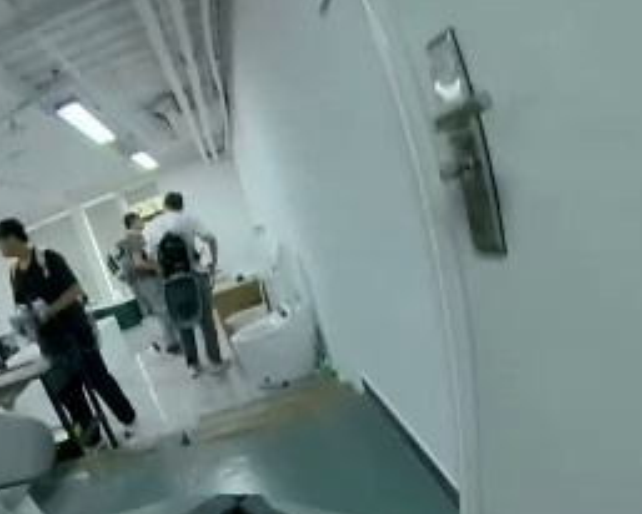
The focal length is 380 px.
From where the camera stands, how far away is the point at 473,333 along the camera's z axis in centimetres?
71.9

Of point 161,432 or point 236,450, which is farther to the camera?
point 161,432

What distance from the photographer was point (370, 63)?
80.5 centimetres

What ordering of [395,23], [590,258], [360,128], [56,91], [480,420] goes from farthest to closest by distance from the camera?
[56,91], [360,128], [480,420], [395,23], [590,258]

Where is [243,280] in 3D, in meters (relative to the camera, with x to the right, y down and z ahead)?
(-0.768, 0.232, 3.718)

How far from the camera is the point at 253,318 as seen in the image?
129.01 inches

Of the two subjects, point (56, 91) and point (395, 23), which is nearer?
point (395, 23)

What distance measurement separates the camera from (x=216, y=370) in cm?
315.1

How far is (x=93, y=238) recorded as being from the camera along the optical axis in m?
3.81

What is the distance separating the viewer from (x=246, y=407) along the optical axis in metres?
2.20

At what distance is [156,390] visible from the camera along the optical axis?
294.6 centimetres

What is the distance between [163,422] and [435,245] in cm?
226.3

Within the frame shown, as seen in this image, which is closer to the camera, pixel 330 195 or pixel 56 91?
pixel 330 195

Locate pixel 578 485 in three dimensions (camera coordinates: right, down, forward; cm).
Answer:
(41.6, 33.2, 48.4)

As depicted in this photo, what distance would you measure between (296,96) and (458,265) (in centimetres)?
104.0

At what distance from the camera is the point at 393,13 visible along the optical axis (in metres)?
0.63

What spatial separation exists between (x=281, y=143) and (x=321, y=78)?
92.0 cm

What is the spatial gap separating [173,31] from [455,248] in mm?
2233

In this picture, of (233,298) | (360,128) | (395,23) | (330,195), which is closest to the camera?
(395,23)

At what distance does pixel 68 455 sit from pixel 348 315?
1.75 m

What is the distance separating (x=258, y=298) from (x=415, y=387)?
2710 mm

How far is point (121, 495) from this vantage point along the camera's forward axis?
127.9 centimetres

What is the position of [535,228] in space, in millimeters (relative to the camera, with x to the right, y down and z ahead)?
(291, -43, 500)
